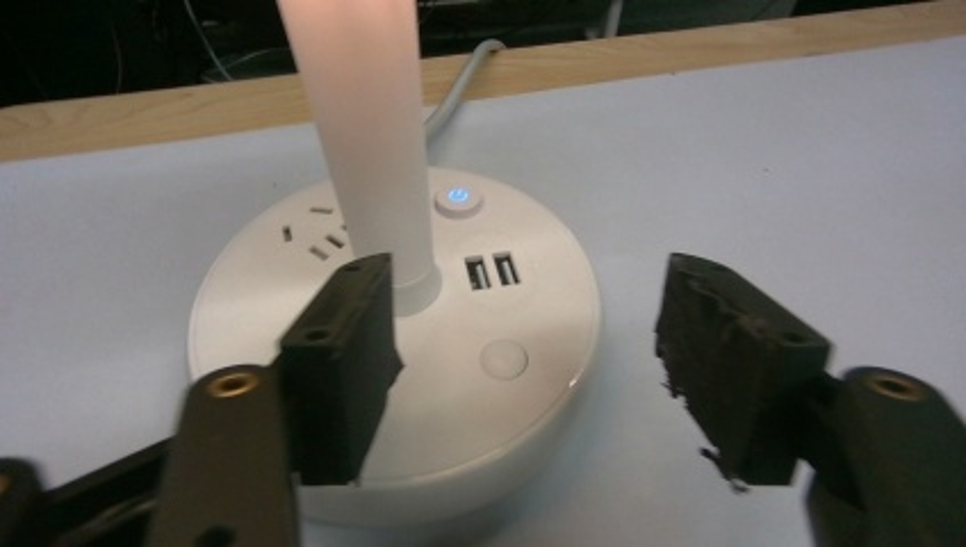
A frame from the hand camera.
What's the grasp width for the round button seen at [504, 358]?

1.1 centimetres.

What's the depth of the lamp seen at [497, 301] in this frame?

13.6 centimetres.

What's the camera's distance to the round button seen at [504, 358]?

12.5 centimetres.

